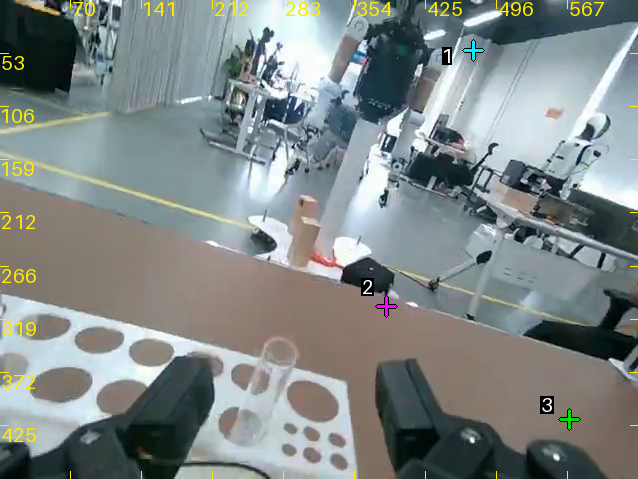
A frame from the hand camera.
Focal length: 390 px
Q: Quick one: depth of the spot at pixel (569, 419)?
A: The depth is 0.5 meters.
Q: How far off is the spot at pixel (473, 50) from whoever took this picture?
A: That's 6.2 meters.
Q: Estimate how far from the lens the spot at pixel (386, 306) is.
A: Looks like 0.6 meters.
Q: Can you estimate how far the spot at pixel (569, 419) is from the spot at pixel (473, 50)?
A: approx 7.0 meters
